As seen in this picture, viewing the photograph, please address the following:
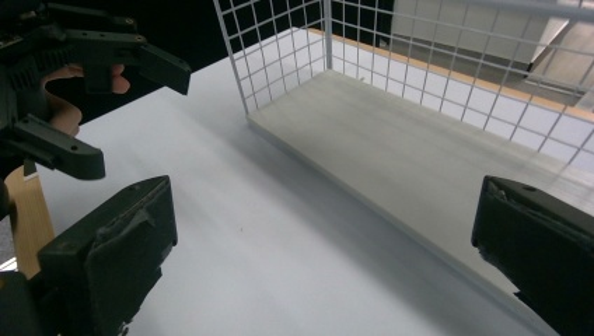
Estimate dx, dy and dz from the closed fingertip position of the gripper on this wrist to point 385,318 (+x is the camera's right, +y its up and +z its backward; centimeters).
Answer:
(5.6, -10.3, -10.8)

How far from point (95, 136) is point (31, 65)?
290mm

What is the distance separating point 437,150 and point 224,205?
0.735 feet

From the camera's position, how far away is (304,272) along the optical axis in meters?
0.253

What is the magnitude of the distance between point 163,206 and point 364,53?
0.493 meters

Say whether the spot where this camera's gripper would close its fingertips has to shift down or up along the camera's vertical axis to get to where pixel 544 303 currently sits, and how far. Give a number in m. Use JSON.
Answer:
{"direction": "down", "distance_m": 0.024}

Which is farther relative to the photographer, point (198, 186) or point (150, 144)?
point (150, 144)

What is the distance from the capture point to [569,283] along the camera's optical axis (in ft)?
0.205

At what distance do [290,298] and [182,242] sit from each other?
0.389ft

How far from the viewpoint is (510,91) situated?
1.296 feet

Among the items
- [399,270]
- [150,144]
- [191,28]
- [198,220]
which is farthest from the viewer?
[191,28]

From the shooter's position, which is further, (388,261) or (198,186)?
(198,186)

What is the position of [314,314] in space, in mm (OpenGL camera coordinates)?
(14, -111, -229)

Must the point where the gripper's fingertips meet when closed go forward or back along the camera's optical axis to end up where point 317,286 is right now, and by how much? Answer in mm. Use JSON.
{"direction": "forward", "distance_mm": 131}

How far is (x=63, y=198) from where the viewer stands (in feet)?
1.156

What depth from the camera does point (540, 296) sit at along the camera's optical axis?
7.0 cm

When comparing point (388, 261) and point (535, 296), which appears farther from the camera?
point (388, 261)

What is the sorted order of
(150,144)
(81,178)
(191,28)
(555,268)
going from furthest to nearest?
1. (191,28)
2. (150,144)
3. (81,178)
4. (555,268)

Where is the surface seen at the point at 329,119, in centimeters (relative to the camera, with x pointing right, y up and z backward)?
(4.0, 5.7, -36.5)

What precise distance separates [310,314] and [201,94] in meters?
0.371

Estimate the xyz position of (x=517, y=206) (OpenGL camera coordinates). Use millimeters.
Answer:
(53, -9, -73)

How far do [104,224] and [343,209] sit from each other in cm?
24.6

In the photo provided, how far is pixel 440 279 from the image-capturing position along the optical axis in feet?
0.769

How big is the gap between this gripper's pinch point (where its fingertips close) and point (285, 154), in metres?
0.245

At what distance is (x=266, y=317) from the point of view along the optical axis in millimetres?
232

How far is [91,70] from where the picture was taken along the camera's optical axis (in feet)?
0.719

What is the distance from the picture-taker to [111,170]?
376 mm
